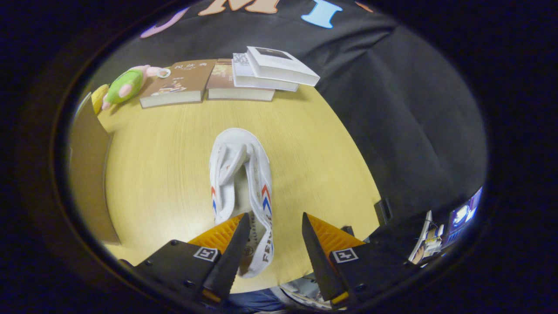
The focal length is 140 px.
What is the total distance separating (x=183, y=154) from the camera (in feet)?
0.701

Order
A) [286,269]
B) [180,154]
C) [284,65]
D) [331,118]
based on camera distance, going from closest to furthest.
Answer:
[286,269]
[180,154]
[284,65]
[331,118]

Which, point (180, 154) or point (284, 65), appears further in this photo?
point (284, 65)

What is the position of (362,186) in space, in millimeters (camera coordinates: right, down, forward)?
(208, 70, 327)

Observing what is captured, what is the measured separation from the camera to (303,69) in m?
0.302

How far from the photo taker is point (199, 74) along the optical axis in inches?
10.71

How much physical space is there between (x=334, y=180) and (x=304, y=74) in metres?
0.309

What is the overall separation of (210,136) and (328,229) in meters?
0.263

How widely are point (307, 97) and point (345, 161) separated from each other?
0.905 feet

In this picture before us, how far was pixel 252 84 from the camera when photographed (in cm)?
29.4

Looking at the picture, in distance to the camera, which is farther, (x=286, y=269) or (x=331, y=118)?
(x=331, y=118)

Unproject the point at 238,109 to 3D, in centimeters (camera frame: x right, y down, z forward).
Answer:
(-10.5, -14.3, 30.6)

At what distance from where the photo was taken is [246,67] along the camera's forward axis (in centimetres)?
29.0

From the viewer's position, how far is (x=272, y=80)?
294mm

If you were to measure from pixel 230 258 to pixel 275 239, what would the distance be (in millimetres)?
147

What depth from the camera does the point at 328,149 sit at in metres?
0.348

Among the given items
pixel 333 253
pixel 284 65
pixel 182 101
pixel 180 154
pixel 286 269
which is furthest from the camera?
pixel 284 65

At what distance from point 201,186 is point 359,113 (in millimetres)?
893

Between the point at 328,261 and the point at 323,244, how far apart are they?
2.3 cm

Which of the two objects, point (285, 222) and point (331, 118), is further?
point (331, 118)

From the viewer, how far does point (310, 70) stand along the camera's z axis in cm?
32.0

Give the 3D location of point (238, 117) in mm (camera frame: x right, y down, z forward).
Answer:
(-98, -115, 297)

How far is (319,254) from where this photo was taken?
73 millimetres
